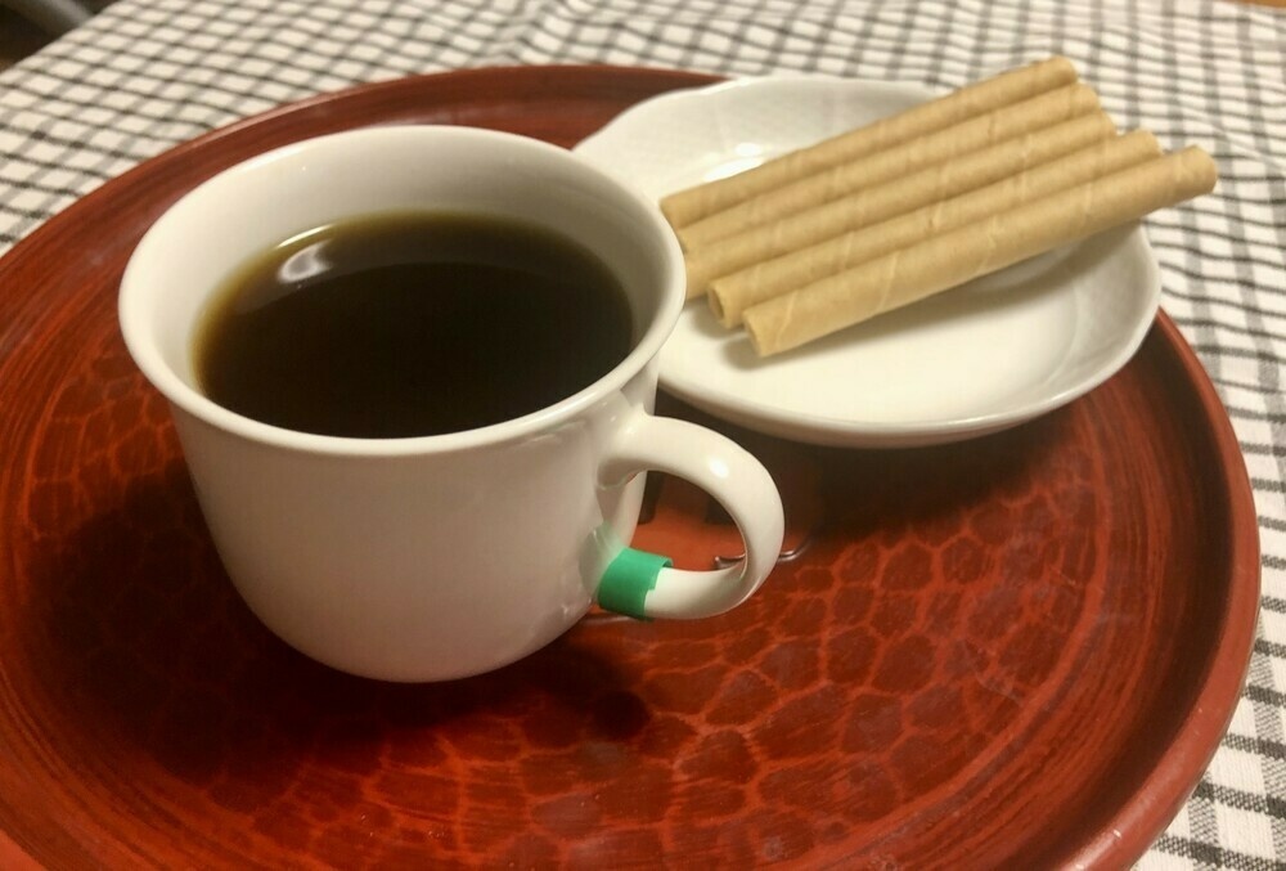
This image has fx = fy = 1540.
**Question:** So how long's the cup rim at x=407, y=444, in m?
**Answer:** 0.080 meters

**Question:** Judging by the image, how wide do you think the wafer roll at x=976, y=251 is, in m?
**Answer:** 0.010 meters

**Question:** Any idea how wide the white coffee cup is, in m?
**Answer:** 0.084 meters

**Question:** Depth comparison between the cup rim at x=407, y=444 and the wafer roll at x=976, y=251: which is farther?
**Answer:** the wafer roll

